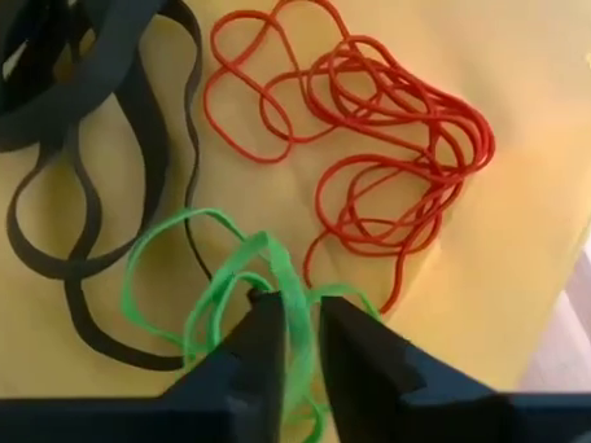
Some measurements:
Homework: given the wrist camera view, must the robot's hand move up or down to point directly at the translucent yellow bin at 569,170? up
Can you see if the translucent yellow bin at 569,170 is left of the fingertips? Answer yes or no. No.
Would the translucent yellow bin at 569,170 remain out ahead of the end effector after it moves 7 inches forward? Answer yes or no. No.
